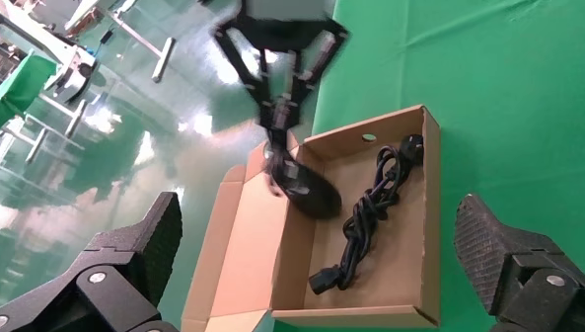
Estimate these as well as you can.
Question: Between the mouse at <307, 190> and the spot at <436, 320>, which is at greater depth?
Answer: The mouse at <307, 190>.

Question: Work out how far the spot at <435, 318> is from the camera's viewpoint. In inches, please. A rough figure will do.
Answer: 16 inches.

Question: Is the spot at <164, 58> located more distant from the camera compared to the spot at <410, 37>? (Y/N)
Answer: Y.

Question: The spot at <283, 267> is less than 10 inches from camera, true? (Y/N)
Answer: N.

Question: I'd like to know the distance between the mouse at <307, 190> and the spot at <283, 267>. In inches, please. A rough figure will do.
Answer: 4 inches.

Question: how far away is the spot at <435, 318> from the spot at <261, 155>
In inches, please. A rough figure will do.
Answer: 15 inches.

